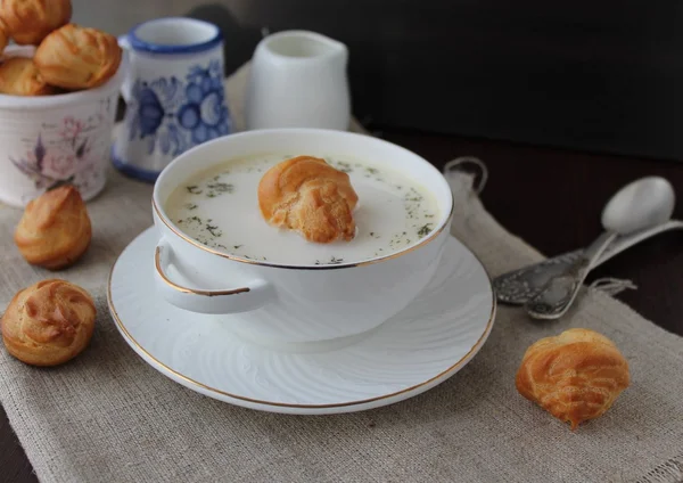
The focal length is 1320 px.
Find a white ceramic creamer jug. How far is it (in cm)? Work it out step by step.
Pixel: (298, 82)
Edge pixels: (247, 92), (345, 74)
Apparent span = √((345 − 247)² + (92 − 74)²) = 100 px
Real span ≈ 5.7 cm
Depth = focal length × real span ÷ apparent span = 1320 × 5.7 ÷ 100 = 75.2 cm
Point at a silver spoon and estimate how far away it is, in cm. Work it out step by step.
Pixel: (615, 223)
Edge pixels: (533, 317), (665, 179)
Apparent span = √((665 − 533)² + (317 − 179)²) = 191 px
Real span ≈ 9.8 cm
Depth = focal length × real span ÷ apparent span = 1320 × 9.8 ÷ 191 = 67.7 cm
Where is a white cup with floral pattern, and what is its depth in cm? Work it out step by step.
Pixel: (170, 93)
Edge pixels: (146, 180), (191, 18)
Apparent span = √((191 − 146)² + (180 − 18)²) = 168 px
Real span ≈ 9.3 cm
Depth = focal length × real span ÷ apparent span = 1320 × 9.3 ÷ 168 = 73.1 cm
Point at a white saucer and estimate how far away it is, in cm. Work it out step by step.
Pixel: (306, 371)
Edge pixels: (118, 330), (480, 344)
Apparent span = √((480 − 118)² + (344 − 330)²) = 362 px
Real span ≈ 15.2 cm
Depth = focal length × real span ÷ apparent span = 1320 × 15.2 ÷ 362 = 55.4 cm
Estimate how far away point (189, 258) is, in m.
0.544
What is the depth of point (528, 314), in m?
0.616
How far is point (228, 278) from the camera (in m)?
0.536
